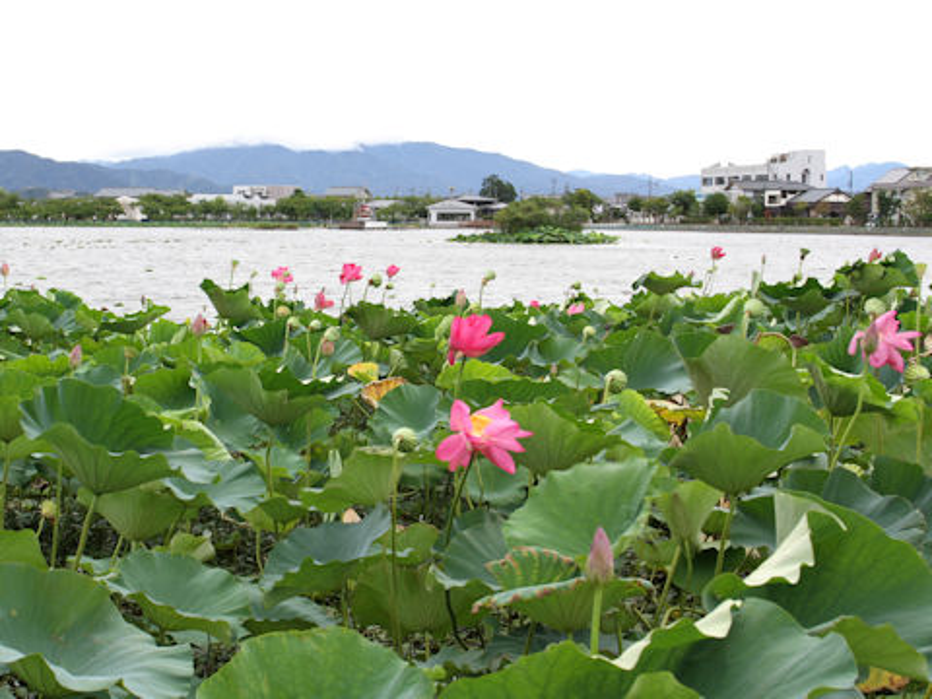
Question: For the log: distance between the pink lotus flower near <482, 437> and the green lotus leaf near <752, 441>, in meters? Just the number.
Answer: 0.62

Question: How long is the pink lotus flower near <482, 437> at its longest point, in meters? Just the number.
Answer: 0.19

